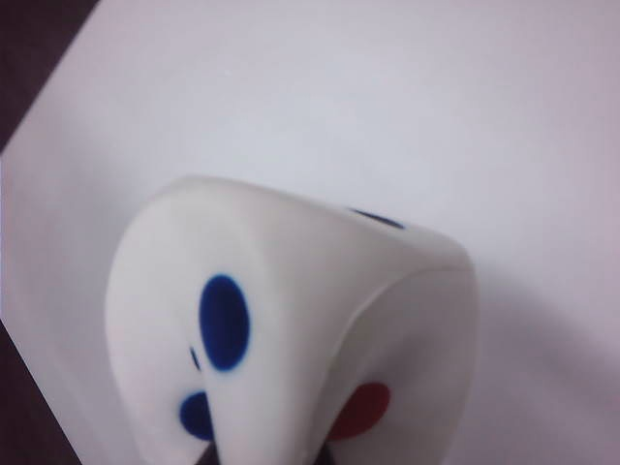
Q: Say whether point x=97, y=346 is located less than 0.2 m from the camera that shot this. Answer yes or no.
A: no
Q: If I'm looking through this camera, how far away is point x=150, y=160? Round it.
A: It's roughly 0.34 m from the lens.
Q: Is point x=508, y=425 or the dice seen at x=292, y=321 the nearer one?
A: I'd say the dice seen at x=292, y=321.
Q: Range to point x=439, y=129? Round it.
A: 0.25 m from the camera.
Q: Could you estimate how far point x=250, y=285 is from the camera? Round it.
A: Estimated at 0.08 m.
